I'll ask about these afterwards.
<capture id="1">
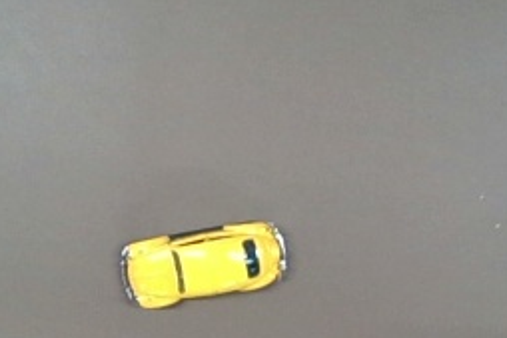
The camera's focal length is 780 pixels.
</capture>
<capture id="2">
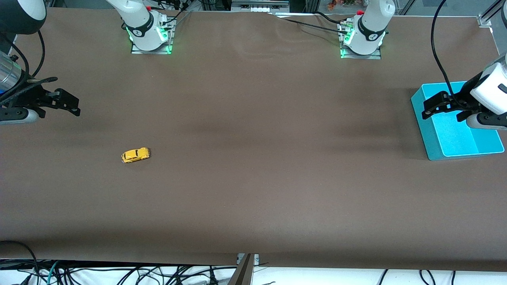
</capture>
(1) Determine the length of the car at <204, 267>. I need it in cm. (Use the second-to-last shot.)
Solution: 11.0
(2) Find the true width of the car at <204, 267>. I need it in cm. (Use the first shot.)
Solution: 4.4
